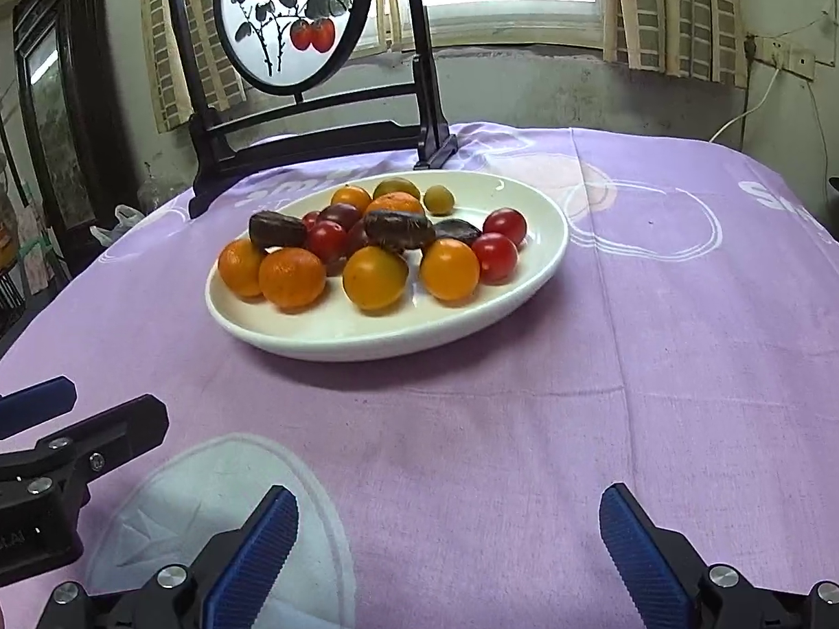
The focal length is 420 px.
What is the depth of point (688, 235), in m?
0.289
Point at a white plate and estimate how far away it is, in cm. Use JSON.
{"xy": [380, 336], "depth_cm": 19.0}
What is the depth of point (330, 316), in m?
0.256
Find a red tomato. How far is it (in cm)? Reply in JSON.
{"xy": [507, 222], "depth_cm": 27.6}
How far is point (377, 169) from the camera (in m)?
0.464
